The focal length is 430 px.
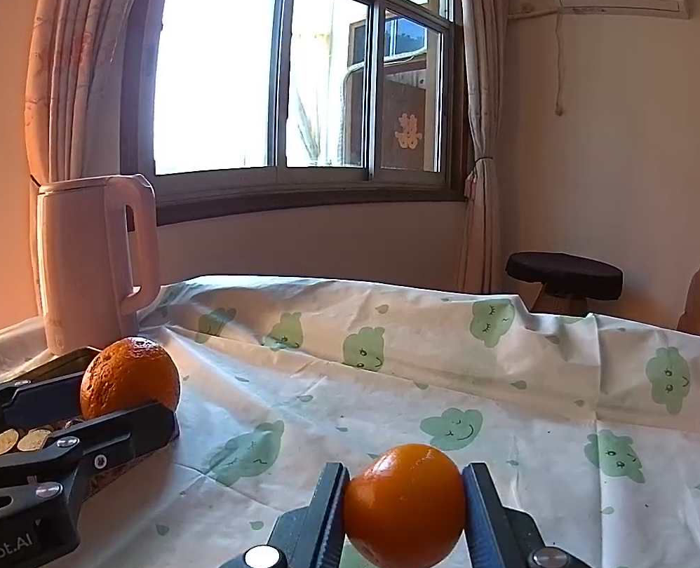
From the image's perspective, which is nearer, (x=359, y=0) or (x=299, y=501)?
(x=299, y=501)

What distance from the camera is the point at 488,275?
2.347 metres

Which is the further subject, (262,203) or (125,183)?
(262,203)

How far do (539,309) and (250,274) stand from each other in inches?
55.27

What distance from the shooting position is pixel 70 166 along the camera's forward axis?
2.964 ft

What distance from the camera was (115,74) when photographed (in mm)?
988

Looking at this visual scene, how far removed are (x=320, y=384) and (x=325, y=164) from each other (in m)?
1.572

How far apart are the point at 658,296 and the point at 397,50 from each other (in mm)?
1902

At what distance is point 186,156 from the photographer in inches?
53.23

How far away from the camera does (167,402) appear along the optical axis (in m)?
0.155

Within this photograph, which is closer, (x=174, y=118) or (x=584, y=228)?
(x=174, y=118)

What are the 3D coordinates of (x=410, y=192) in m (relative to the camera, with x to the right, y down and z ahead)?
(0.282, -0.446, 2.038)

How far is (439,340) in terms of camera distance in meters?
0.388

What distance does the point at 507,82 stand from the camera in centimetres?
235.4

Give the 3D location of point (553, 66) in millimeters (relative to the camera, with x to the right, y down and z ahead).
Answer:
(1136, -1355, 2130)

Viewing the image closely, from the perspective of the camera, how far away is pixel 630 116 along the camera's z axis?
1874 mm

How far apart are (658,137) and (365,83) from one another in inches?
60.73

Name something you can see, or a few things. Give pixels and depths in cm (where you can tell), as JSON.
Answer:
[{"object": "tin", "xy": [73, 364]}, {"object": "large orange", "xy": [129, 378], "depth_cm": 14.6}]
